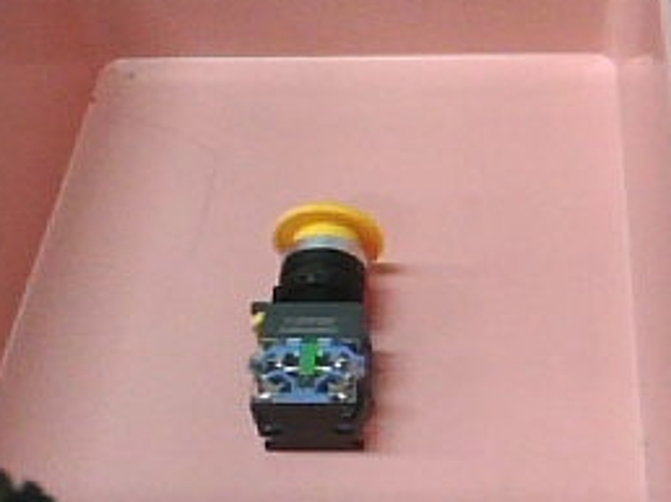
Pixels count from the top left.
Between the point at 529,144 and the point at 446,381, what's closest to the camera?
The point at 446,381.
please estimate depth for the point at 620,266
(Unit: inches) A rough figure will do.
18 in.
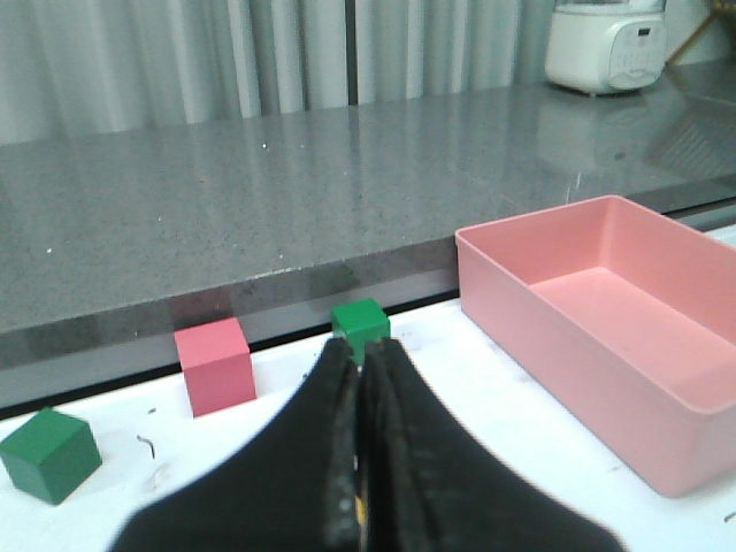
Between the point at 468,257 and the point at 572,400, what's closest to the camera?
The point at 572,400.
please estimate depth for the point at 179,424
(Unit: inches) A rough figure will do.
21 in.
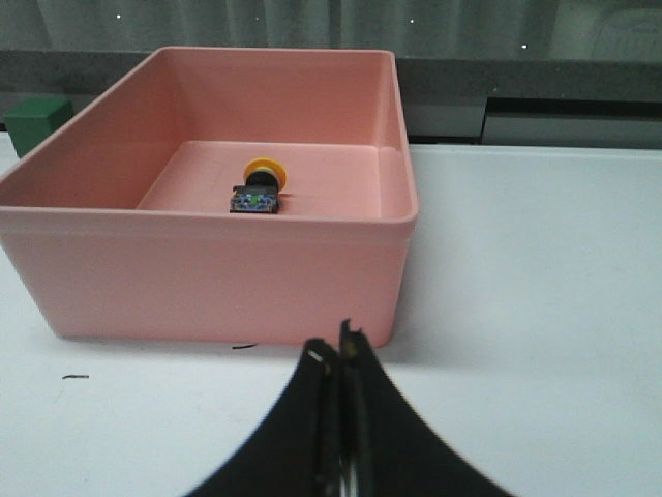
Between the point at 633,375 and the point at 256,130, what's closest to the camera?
The point at 633,375.
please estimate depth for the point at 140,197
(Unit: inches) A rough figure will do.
18 in.
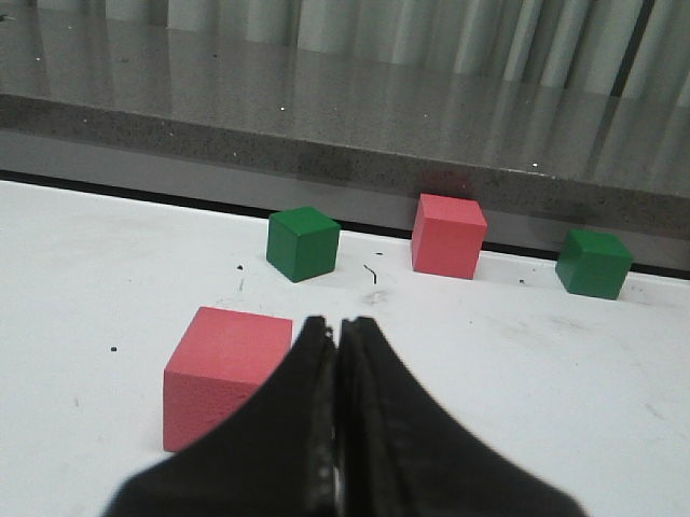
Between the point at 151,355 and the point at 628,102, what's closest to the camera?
The point at 151,355.
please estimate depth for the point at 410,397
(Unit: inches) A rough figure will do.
3 in.
